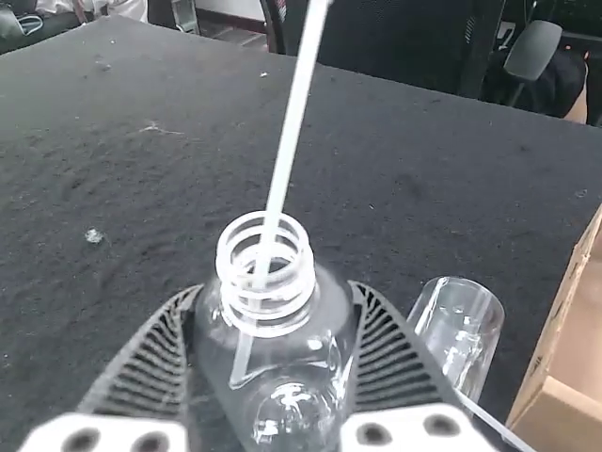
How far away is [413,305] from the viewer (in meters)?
0.240

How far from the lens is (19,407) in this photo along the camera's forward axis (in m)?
0.212

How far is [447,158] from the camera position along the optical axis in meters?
0.323

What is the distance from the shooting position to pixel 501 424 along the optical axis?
19.1cm

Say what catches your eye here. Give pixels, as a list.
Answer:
- clear bottle (268, 325)

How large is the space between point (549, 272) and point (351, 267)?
4.52 inches

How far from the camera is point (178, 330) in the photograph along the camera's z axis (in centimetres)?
11.1

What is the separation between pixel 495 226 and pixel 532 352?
3.40 inches

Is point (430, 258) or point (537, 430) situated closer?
point (537, 430)

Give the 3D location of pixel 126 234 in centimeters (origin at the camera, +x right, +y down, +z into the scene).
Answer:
(-11.4, 0.9, 28.9)

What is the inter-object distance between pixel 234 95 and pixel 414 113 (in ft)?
0.541

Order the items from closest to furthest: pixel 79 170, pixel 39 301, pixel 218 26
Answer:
pixel 39 301, pixel 79 170, pixel 218 26

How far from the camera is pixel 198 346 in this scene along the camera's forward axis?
0.116 meters

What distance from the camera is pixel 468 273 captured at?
0.830ft

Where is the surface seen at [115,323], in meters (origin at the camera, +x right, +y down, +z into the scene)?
(-0.102, 0.058, 0.243)

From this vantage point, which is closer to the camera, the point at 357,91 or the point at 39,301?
the point at 39,301

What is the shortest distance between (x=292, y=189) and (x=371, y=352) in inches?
8.54

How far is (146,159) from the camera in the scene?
34.2 cm
